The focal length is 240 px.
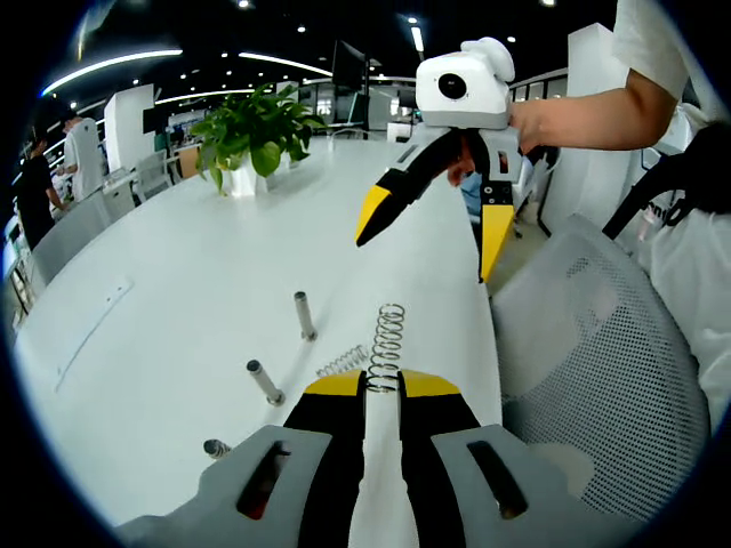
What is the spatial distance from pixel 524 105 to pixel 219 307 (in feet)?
1.374

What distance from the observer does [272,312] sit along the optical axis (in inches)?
10.33

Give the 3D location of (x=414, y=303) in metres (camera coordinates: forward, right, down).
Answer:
(0.290, 0.046, 0.043)

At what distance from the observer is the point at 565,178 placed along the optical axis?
1.938m

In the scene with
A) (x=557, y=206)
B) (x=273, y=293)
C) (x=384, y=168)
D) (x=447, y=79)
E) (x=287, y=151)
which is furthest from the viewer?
(x=557, y=206)

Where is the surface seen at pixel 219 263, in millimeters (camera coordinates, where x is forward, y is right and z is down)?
(332, -251, -7)

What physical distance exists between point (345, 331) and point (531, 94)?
5.289m

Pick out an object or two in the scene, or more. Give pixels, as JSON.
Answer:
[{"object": "mesh chair", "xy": [605, 376]}, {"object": "held spring", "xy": [388, 341]}]

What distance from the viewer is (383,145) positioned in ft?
4.499

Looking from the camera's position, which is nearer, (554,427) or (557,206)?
(554,427)

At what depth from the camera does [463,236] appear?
1.437 ft

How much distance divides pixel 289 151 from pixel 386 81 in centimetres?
574.8

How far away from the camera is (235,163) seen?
1.628 ft

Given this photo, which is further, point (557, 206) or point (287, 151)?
point (557, 206)

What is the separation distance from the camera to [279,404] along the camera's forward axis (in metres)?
0.175

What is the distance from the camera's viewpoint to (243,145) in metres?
0.436

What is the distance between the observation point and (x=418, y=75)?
0.482ft

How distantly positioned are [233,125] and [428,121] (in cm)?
49.3
